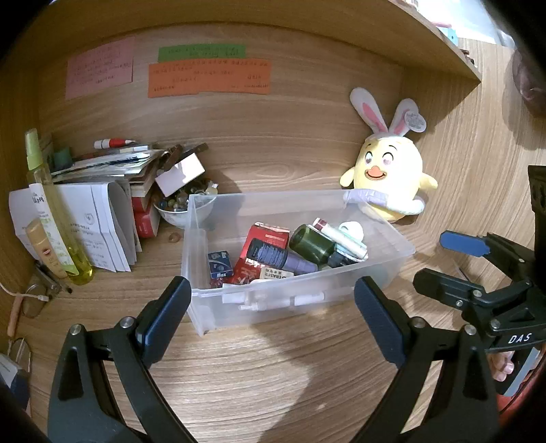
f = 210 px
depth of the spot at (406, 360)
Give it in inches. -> 1.8 in
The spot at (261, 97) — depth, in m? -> 0.319 m
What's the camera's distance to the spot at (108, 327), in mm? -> 162 mm
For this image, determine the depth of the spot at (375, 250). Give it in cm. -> 28.4 cm
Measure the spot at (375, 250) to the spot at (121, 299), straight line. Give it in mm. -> 357 mm
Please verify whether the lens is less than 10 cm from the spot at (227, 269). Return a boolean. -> False
